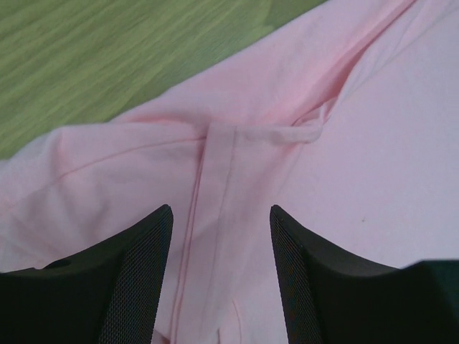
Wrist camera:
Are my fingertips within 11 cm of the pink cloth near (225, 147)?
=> Yes.
